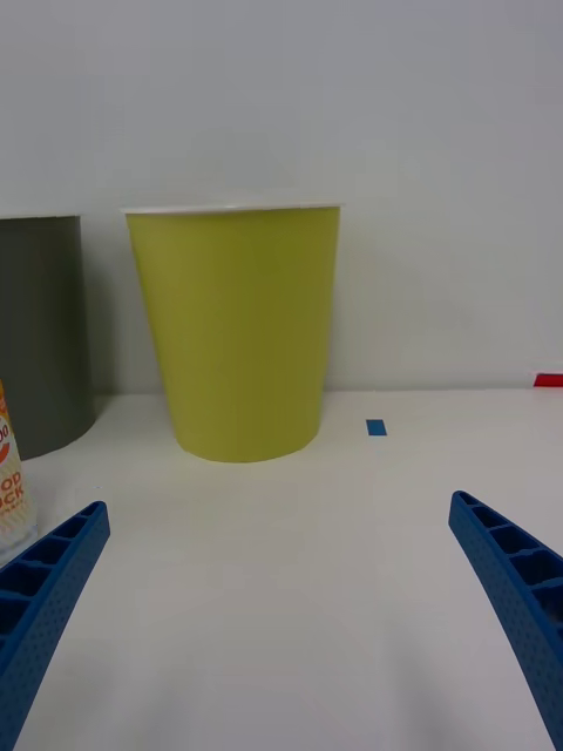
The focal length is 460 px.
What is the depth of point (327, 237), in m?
0.392
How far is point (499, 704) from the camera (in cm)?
22.1
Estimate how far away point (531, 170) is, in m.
0.501
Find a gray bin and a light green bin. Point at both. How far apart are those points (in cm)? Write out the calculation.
Gray bin: pixel (41, 332), depth ≈ 42.9 cm
Light green bin: pixel (239, 332), depth ≈ 38.7 cm
Gap across the image ≈ 19.0 cm
Depth gap = 42.9 − 38.7 = 4.2 cm
Straight-line distance = √(gap across the image² + depth gap²) = √(19.0² + 4.2²) = 19.5 cm
